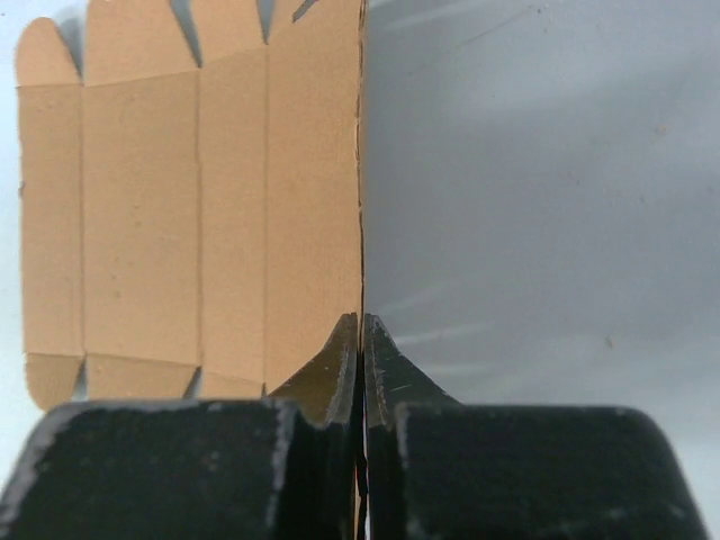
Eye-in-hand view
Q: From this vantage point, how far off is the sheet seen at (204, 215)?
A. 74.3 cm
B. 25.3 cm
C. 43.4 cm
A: B.
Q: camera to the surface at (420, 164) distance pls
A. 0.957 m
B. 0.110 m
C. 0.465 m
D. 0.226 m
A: D.
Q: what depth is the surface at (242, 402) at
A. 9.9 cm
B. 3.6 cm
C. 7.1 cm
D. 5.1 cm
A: B.
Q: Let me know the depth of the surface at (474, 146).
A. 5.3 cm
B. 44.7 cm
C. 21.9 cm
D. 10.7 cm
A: C.
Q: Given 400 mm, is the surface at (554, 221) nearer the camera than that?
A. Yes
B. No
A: A.
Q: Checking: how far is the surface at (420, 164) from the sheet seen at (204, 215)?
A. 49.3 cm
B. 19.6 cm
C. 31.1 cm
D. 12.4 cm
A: D.
